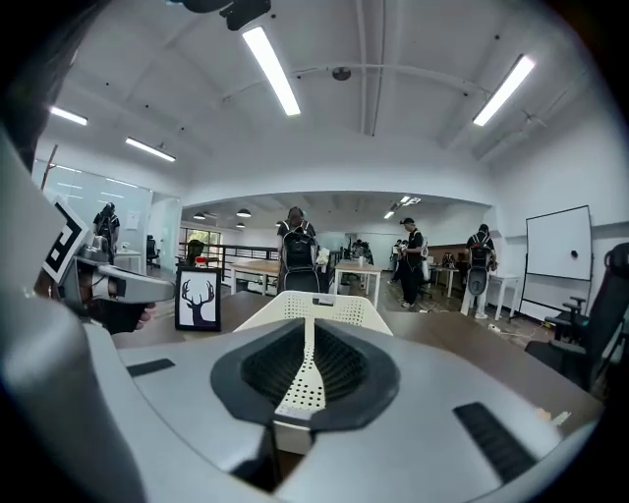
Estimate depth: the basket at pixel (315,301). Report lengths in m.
About 0.434 m.
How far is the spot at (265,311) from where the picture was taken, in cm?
The camera is 30.3 cm from the spot at (265,311).
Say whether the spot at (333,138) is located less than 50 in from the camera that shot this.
no
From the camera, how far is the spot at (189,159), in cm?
Estimated at 333.9 cm.
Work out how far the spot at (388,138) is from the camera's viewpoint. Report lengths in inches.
It's about 94.4 in away.
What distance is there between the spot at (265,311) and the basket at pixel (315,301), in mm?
It comes to 174 mm.
